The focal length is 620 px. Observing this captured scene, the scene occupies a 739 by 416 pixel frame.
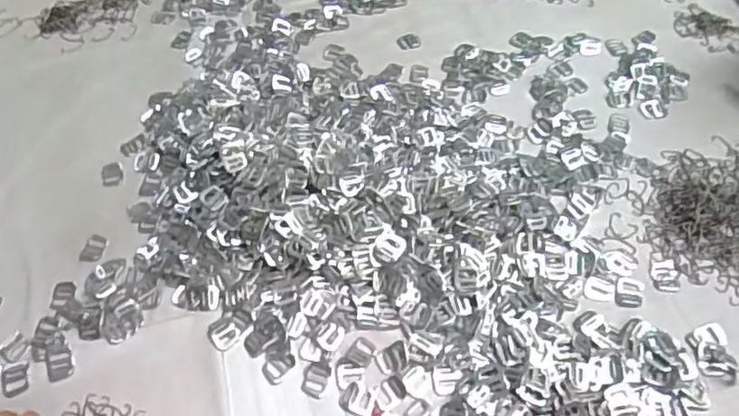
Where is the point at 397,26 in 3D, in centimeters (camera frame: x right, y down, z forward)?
(4.4, -29.0, 99.4)

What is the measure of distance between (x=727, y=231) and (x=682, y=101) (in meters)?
0.23

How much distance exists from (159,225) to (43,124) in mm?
299

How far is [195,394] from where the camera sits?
61.7 cm

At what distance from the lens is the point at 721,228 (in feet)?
2.32

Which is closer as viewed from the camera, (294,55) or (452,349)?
(452,349)

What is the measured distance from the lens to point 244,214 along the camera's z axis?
69.7 centimetres

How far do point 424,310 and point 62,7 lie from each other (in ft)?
2.84

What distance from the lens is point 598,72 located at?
2.919ft

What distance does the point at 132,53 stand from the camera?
983 millimetres

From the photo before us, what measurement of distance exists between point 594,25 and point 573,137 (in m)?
0.26

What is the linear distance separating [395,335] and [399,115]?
0.31 m

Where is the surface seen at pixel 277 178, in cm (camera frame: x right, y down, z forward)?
(-10.6, -3.4, 71.4)

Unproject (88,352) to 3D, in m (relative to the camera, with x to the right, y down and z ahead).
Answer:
(-0.294, 0.151, 0.650)

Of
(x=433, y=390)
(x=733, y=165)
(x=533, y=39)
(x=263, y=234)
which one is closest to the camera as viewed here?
(x=433, y=390)

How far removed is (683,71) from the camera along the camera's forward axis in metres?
0.89

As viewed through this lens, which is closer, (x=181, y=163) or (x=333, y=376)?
(x=333, y=376)

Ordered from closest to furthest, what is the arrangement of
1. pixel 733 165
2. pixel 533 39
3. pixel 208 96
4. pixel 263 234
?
pixel 263 234
pixel 733 165
pixel 208 96
pixel 533 39

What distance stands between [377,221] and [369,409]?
201 mm

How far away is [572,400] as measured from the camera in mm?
583

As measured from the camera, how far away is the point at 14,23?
1066mm

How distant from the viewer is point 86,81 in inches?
37.29

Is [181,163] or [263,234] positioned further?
[181,163]
